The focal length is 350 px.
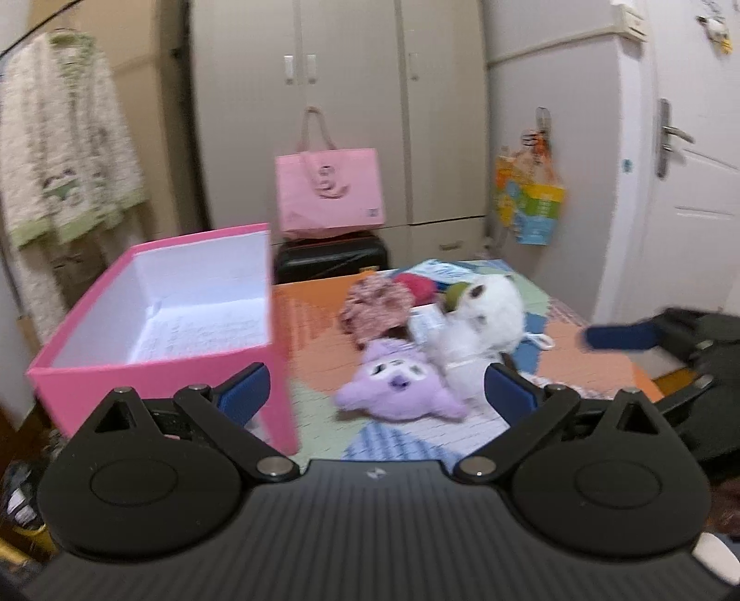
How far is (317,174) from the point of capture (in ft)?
3.30

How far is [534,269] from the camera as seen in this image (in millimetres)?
1089

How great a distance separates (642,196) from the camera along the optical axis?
0.68 meters

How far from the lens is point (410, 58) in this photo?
1.00 m

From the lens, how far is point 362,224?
103.1cm

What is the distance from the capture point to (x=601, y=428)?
0.07 meters

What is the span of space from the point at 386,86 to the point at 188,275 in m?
0.94

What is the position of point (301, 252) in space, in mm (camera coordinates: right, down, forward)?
(-213, -96, 1008)

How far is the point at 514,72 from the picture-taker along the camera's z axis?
0.97 metres

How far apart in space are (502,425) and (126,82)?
1.41 m

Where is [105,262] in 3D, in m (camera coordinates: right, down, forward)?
(-1.044, -0.086, 1.043)

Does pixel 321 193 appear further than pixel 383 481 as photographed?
Yes

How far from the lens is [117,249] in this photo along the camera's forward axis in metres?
0.97

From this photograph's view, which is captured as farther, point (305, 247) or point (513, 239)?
point (513, 239)

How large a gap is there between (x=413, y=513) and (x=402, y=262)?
128.4 centimetres

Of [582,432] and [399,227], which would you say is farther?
[399,227]

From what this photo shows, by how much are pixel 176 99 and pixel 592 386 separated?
1469 millimetres

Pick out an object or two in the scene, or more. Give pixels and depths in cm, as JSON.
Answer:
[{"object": "patchwork mat", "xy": [324, 324], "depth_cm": 41.5}, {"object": "open pink box", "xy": [162, 370], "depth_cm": 17.6}, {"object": "white plush cat", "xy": [481, 319], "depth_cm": 31.9}, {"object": "purple plush", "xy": [400, 386], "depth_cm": 26.5}]
